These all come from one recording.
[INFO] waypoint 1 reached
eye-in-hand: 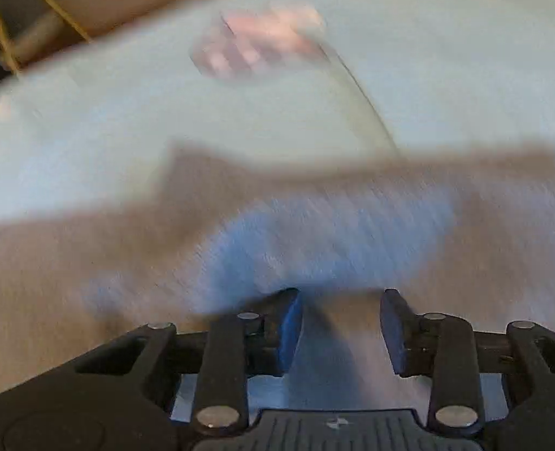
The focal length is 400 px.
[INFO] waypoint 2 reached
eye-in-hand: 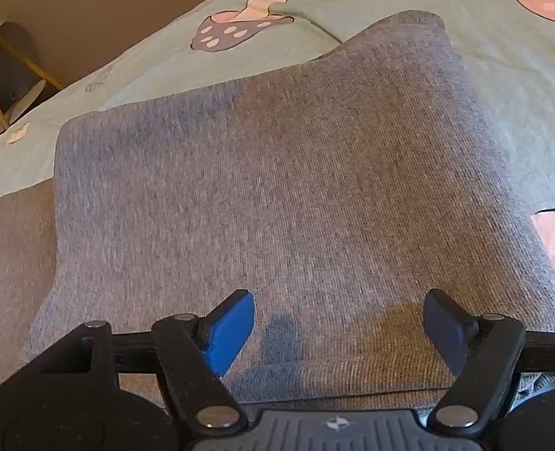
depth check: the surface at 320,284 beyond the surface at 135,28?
Nope.
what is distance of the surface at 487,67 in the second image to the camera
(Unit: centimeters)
24.2
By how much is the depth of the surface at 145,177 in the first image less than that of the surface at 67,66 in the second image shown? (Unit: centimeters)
152.6
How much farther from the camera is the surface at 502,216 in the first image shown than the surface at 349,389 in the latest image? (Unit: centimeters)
3.5
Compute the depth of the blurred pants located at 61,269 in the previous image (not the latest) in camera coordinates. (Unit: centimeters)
24.0
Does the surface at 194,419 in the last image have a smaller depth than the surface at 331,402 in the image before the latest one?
Yep.
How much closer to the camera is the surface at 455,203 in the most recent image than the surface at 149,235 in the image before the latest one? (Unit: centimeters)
6.5
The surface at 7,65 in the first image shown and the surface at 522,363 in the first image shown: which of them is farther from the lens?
surface at 7,65 in the first image shown
